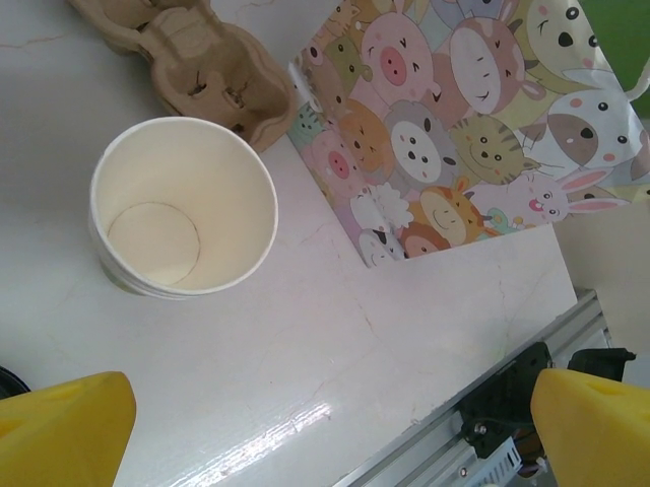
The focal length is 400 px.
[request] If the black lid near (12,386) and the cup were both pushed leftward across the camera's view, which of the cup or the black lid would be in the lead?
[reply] the black lid
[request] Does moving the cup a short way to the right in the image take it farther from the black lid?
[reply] yes
